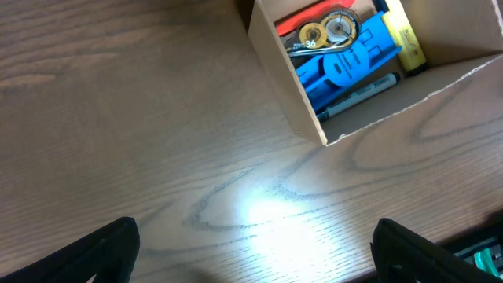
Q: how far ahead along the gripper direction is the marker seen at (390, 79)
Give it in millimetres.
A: About 235 mm, forward only.
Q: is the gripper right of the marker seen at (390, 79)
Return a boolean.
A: False
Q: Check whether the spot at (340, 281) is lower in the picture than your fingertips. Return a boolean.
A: True.
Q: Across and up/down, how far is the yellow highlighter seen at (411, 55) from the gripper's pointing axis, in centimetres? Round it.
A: Go 19 cm right and 3 cm up.
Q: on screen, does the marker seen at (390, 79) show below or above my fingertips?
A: In the photo, the marker seen at (390, 79) is above the fingertips.
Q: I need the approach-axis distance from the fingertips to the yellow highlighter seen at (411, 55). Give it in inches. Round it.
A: Estimated 10 in.
